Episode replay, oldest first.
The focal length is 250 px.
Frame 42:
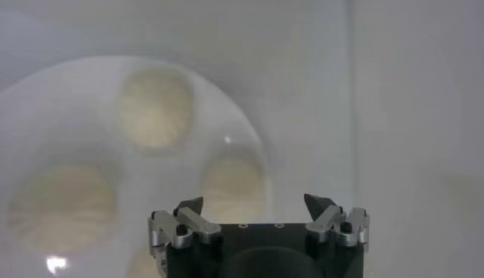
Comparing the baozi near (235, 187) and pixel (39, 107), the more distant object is the baozi near (235, 187).
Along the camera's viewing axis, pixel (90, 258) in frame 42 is twenty-five centimetres out.
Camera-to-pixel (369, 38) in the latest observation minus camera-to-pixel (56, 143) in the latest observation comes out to seventeen centimetres.
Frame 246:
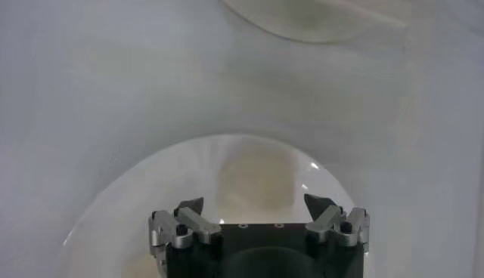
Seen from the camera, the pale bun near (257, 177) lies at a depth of twenty-six centimetres.
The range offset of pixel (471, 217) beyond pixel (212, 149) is nine centimetres.
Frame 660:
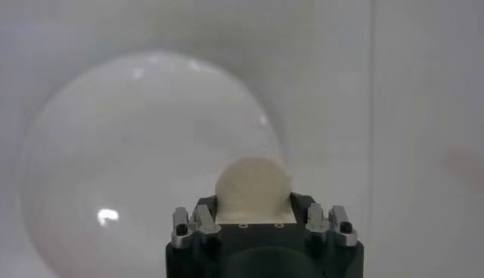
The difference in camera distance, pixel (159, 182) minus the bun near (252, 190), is eleven centimetres.
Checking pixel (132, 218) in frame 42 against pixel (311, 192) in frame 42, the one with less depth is pixel (132, 218) in frame 42.
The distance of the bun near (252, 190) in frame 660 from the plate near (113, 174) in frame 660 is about nineteen centimetres.
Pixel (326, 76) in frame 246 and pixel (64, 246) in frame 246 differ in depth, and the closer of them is pixel (64, 246) in frame 246.
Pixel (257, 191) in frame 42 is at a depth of thirty-five centimetres.
